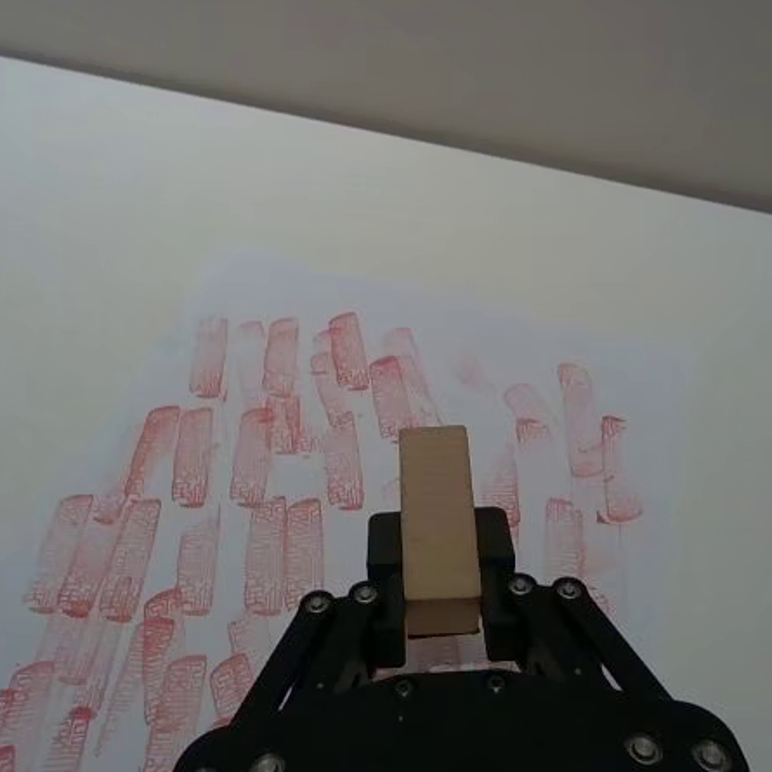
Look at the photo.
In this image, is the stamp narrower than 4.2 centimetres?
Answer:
yes
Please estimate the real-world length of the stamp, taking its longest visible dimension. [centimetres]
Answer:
4.9 centimetres
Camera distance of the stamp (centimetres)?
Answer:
16.5 centimetres
